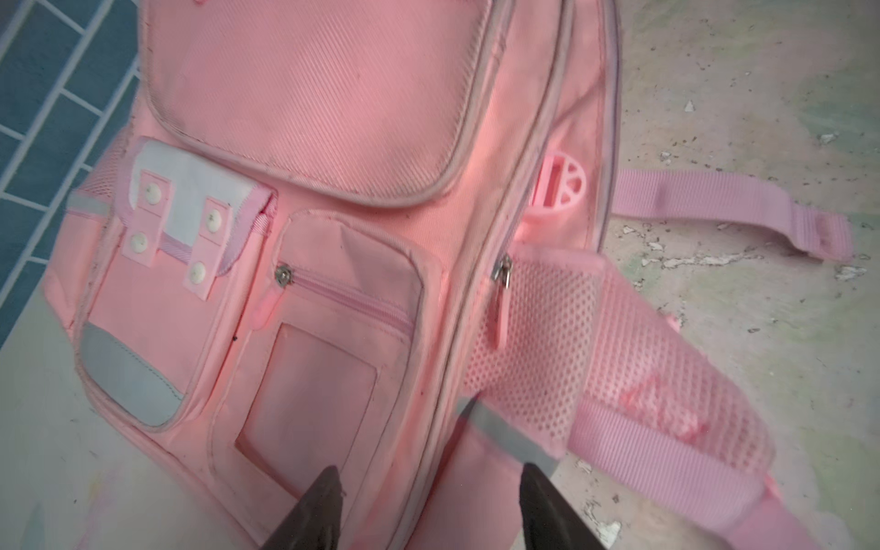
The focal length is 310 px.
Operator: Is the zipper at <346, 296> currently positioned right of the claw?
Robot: no
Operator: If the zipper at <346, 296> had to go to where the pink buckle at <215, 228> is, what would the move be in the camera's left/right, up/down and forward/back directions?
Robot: left 8.8 centimetres / up 4.0 centimetres / forward 3.1 centimetres
